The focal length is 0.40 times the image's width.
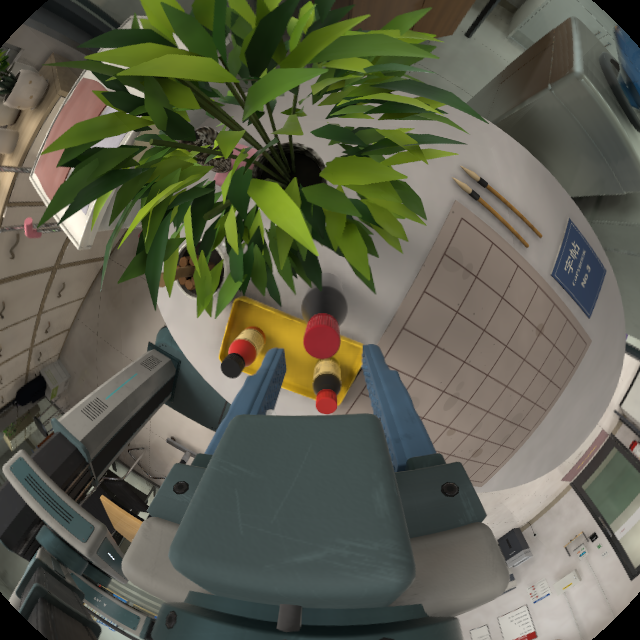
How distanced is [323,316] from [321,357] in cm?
3.4

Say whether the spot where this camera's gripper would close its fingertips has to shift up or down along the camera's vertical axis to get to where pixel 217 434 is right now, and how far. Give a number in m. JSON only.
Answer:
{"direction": "down", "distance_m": 0.018}

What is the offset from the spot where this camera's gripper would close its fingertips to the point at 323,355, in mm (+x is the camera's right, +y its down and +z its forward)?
(0, 1, 22)

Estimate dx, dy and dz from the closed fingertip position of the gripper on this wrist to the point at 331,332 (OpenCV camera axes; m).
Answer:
(0.006, -0.016, 0.017)

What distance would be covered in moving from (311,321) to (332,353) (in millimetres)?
32

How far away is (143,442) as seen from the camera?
1.625 m

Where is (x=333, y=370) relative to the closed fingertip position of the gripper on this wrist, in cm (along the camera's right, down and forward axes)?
(1.9, 5.4, 22.5)

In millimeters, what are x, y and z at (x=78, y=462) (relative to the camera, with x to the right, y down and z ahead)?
(-726, 428, 421)

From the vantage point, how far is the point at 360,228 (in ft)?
0.372

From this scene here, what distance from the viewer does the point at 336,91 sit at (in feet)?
0.399

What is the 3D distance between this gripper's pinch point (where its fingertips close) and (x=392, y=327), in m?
0.284

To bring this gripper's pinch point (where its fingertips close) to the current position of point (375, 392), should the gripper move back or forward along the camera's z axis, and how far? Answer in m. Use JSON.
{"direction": "back", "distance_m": 0.053}

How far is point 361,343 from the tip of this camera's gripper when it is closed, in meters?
0.271

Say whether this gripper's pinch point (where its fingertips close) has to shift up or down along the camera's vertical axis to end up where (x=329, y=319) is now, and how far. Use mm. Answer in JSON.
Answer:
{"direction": "up", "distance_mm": 26}

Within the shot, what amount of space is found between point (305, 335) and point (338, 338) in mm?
24

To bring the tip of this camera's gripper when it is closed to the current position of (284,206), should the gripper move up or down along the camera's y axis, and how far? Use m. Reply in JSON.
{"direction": "up", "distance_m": 0.054}

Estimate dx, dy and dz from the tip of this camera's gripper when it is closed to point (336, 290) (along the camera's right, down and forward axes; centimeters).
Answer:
(1.5, -5.7, 10.4)

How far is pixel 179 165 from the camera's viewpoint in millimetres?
94

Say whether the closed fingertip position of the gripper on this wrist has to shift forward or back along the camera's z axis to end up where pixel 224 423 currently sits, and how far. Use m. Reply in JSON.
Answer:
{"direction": "back", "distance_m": 0.076}

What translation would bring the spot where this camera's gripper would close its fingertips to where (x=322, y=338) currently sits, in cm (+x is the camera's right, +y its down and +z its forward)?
(-0.1, -1.2, 1.8)
